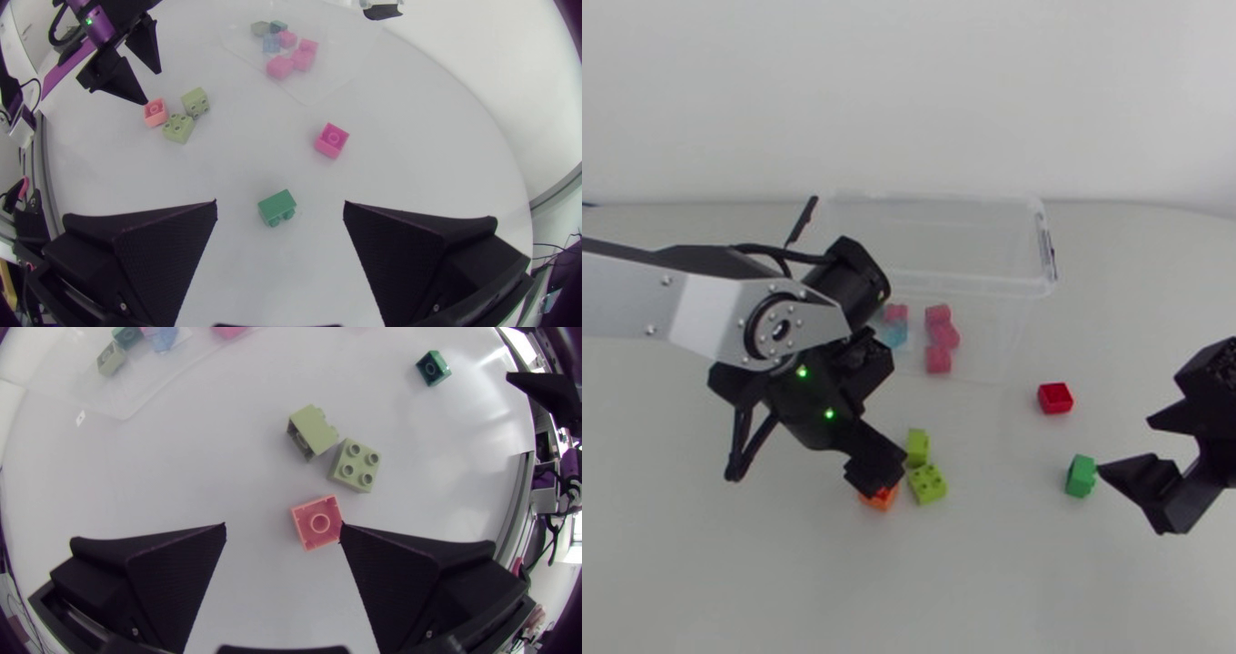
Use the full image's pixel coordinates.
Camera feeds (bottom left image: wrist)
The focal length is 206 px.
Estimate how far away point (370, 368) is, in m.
0.17
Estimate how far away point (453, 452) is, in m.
0.17
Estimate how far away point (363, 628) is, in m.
0.14
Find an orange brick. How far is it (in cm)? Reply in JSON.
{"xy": [317, 523], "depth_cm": 13.5}
